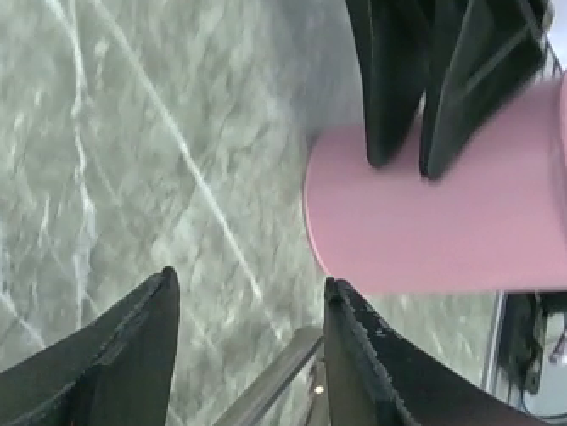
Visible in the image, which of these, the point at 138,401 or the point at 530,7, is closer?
the point at 138,401

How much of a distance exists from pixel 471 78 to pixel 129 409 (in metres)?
0.23

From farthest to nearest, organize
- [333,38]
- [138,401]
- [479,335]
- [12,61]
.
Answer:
[479,335]
[333,38]
[12,61]
[138,401]

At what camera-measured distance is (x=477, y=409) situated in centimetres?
7.7

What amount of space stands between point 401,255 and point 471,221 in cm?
4.4

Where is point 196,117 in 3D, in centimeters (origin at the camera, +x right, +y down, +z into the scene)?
(-4.1, -4.4, 31.0)

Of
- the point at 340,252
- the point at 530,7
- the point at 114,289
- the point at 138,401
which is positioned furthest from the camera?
the point at 340,252

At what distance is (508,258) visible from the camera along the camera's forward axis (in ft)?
1.02

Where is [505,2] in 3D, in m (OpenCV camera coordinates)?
(0.095, -0.090, 0.283)

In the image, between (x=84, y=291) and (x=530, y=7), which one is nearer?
(x=84, y=291)

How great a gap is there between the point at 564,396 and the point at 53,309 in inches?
22.11

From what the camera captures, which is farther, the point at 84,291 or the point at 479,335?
the point at 479,335

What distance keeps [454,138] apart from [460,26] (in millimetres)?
51

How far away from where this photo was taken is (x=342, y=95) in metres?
0.41

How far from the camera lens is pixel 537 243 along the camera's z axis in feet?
0.98

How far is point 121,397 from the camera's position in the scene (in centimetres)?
9.7

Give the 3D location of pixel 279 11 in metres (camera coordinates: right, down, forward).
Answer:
(-0.002, -0.112, 0.368)

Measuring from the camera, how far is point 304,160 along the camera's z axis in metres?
0.37

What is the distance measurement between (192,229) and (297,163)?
90mm

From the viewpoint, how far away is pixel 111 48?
276 millimetres

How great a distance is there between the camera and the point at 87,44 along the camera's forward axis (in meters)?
0.27

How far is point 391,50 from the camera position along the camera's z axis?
1.019 feet

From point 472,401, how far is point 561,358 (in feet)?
2.08
